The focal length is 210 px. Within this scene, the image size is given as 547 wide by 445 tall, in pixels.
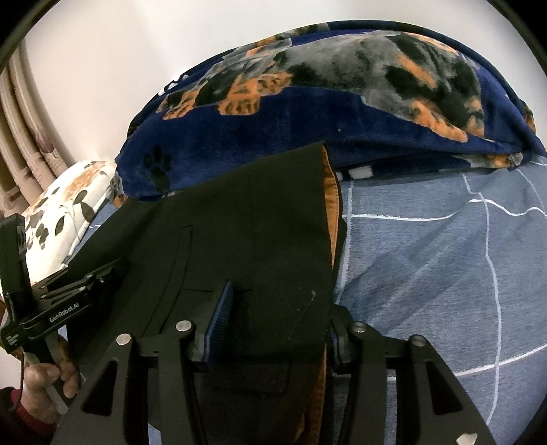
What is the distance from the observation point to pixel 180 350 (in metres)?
0.064

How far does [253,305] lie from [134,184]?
0.292 metres

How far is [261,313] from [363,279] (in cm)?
6.5

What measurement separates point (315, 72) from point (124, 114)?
53.4 centimetres

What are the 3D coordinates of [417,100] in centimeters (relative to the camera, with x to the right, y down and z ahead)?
(12.3, -11.1, 11.9)

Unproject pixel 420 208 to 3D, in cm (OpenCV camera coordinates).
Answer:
(11.6, -1.9, 13.5)

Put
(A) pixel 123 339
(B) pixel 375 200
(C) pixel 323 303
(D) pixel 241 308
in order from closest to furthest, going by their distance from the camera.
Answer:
(A) pixel 123 339 → (C) pixel 323 303 → (D) pixel 241 308 → (B) pixel 375 200

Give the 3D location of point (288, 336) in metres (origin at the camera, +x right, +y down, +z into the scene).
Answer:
(0.007, 0.047, 0.087)

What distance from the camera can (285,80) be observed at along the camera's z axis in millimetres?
152

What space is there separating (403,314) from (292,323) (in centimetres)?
6.6

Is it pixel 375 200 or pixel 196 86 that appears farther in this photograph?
pixel 196 86

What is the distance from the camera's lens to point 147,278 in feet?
0.535

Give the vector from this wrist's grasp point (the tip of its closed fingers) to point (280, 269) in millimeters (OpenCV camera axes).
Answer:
(4, -16, -17)

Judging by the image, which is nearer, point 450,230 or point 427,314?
point 427,314

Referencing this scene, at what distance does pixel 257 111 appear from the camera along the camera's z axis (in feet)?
0.551

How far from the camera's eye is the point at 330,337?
3.13 inches

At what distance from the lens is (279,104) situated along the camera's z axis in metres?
0.159

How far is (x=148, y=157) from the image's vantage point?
24.3 centimetres

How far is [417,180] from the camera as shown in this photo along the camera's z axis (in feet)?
0.501

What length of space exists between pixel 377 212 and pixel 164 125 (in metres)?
0.263

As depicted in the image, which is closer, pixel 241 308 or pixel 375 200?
pixel 241 308

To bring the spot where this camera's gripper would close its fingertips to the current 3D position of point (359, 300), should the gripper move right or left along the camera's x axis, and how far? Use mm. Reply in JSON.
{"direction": "right", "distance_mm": 50}

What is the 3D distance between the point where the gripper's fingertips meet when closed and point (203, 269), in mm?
53

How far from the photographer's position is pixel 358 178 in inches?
7.02

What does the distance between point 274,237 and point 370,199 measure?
0.301ft

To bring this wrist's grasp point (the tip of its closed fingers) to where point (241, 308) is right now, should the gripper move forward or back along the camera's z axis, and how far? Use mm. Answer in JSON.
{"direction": "back", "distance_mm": 19}

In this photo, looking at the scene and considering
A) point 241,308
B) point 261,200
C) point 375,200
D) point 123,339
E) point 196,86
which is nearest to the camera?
point 123,339
